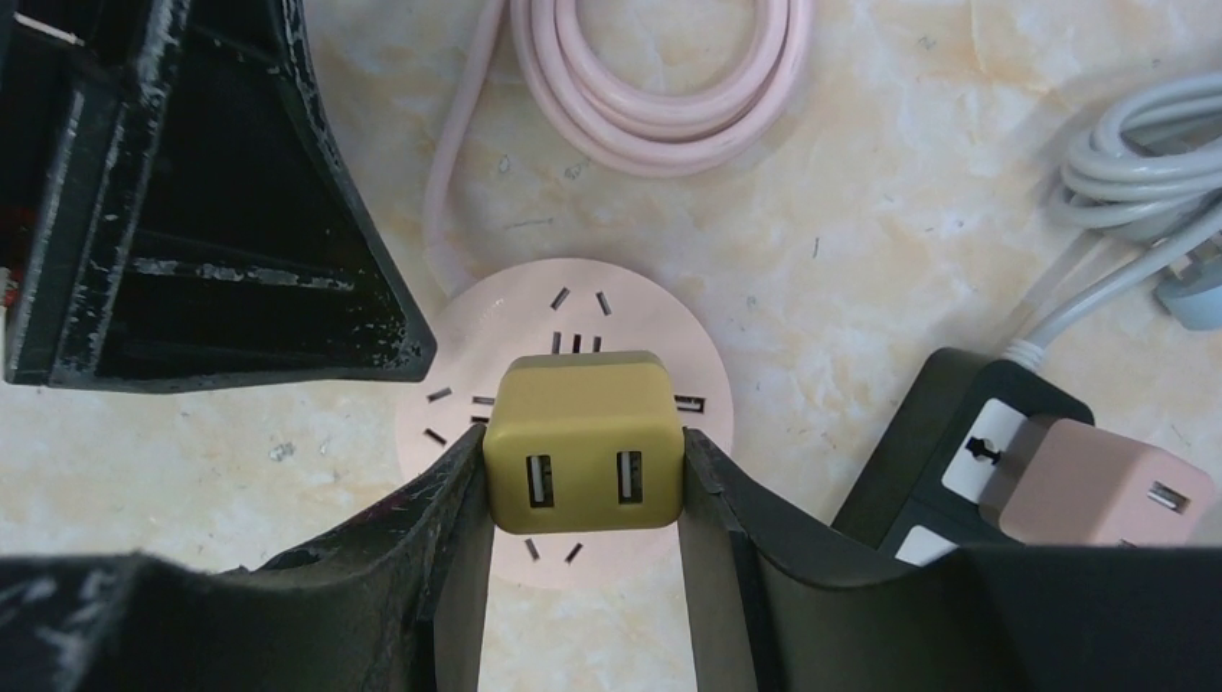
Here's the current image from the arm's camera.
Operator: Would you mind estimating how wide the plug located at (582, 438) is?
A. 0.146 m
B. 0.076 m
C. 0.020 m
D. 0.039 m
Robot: D.
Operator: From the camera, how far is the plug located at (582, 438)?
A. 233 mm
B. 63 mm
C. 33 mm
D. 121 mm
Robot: D.
